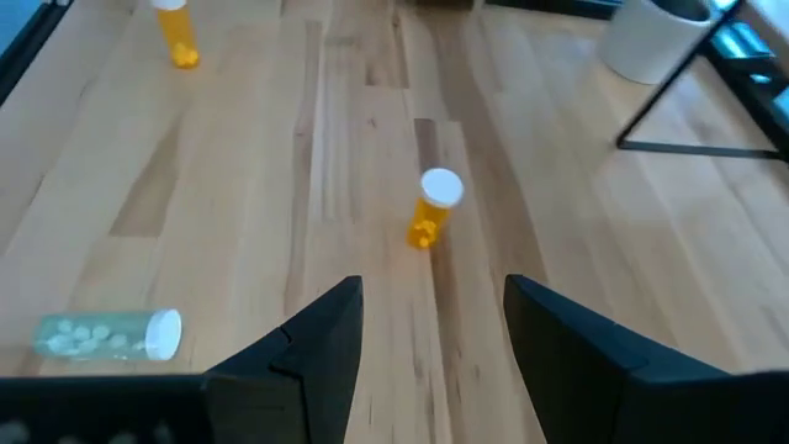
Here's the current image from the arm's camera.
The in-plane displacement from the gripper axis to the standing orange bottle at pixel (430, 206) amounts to 0.6 cm right and 2.1 cm down.
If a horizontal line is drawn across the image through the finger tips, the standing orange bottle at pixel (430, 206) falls above it.
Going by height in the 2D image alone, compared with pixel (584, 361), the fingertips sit higher.
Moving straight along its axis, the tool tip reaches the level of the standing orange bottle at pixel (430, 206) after 13.8 cm.
